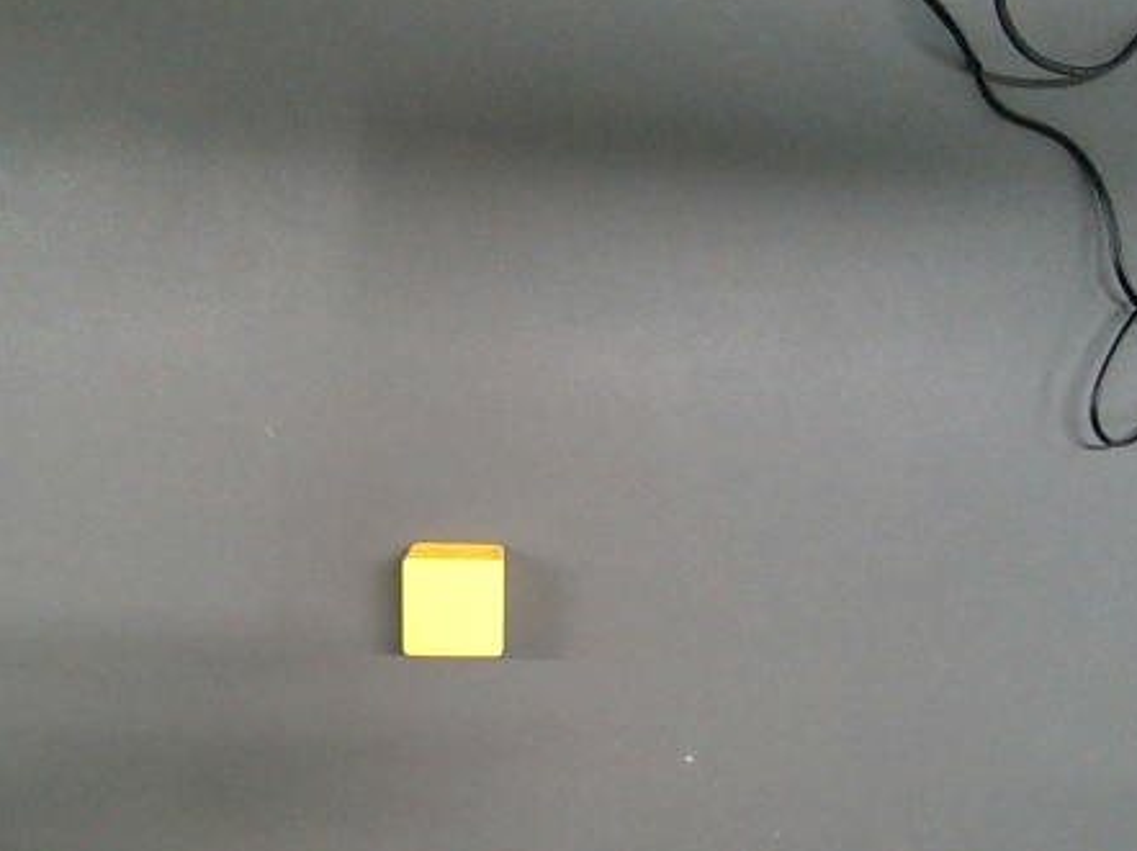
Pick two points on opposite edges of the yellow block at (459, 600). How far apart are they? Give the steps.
Physical size ≈ 4.9 cm
Endpoints: (402, 600), (502, 600)
Size in the image = 502 − 402 = 100 px
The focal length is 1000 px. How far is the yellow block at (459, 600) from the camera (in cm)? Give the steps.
Distance from the camera = focal length × physical size / size in the image = 1000 × 4.9 / 100 = 49.0 cm
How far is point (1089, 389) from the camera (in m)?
0.524
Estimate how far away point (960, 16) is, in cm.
49.8
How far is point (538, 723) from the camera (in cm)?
56.1
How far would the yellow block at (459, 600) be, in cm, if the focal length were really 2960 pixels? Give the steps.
Distance from the camera = focal length × physical size / size in the image = 2960 × 4.9 / 100 = 145.0 cm
